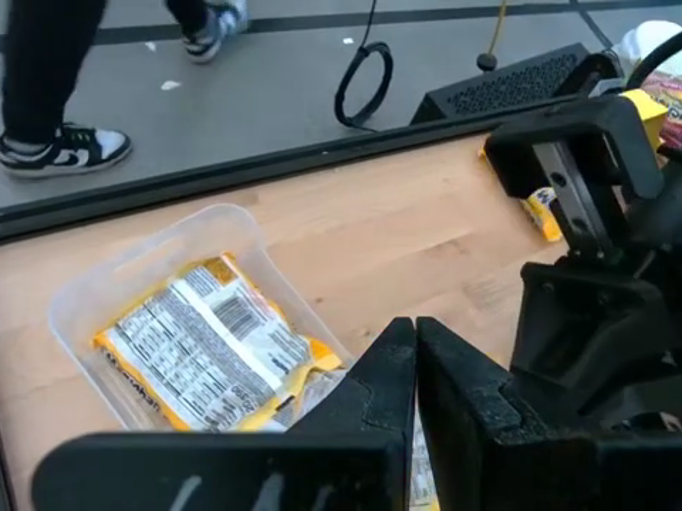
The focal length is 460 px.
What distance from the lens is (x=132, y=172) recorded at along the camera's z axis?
1344 millimetres

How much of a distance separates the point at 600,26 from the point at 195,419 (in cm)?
293.4

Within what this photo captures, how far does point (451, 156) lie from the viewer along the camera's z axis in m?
0.516

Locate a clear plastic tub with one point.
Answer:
(151,284)

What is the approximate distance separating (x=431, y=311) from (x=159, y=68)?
1.443 m

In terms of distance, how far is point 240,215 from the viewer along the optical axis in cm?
41.7

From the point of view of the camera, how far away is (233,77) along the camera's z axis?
1.589 metres

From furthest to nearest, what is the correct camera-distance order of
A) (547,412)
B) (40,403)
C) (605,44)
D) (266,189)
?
(605,44) > (266,189) > (40,403) > (547,412)

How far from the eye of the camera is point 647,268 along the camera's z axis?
0.153 meters

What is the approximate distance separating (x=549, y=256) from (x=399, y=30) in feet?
5.668

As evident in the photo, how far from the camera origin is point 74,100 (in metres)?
1.400

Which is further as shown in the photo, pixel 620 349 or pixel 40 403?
pixel 40 403

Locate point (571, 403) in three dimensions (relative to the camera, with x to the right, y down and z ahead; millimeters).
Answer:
(82, 53, 156)

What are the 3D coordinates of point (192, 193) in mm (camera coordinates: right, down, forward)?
(-127, -53, 408)

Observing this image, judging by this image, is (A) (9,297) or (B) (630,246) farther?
(A) (9,297)

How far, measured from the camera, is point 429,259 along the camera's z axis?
0.449 meters

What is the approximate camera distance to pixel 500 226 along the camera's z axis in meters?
0.491

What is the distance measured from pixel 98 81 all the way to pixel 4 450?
1414 millimetres
